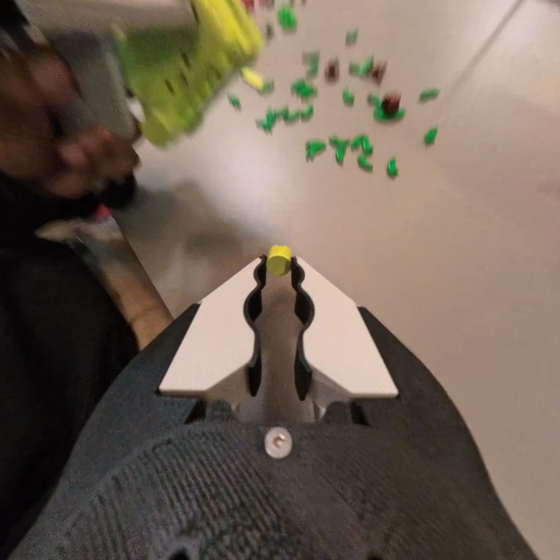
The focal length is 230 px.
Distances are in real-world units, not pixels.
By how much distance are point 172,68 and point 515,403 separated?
0.269m

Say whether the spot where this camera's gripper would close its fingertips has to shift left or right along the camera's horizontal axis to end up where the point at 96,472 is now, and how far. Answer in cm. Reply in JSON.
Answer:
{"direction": "left", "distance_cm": 3.8}

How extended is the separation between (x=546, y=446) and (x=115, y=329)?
0.300 metres

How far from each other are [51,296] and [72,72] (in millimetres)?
144

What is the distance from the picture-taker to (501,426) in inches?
5.76

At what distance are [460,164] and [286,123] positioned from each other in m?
0.164

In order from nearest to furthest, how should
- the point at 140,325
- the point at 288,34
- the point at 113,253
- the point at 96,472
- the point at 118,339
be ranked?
the point at 96,472 < the point at 118,339 < the point at 140,325 < the point at 113,253 < the point at 288,34

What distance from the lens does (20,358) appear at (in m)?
0.132

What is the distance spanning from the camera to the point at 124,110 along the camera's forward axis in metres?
0.119

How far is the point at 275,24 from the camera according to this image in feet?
0.940

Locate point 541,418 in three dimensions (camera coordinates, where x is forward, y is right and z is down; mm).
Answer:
(146, 162, 86)

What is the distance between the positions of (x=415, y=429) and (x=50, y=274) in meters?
0.252

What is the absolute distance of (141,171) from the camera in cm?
23.2

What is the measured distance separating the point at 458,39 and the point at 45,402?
0.472m

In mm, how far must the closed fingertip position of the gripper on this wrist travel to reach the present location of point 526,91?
294

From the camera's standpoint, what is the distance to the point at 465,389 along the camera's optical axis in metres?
0.154

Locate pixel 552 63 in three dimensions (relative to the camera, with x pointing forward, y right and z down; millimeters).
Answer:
(231, 267, -213)

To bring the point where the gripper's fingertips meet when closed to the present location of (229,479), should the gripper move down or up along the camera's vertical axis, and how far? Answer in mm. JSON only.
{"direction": "down", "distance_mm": 52}

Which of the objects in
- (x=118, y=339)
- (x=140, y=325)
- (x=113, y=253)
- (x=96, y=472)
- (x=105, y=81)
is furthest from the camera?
(x=113, y=253)

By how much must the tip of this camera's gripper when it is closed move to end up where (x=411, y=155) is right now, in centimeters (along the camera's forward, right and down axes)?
(6.0, 11.9, -9.8)

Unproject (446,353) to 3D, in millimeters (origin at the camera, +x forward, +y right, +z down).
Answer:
(161, 115, 51)

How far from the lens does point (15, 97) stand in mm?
118

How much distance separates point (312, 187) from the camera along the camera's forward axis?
21.1 cm

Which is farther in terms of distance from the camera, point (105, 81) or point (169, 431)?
point (105, 81)

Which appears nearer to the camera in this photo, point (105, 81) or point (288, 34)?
point (105, 81)

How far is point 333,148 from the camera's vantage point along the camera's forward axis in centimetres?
22.2
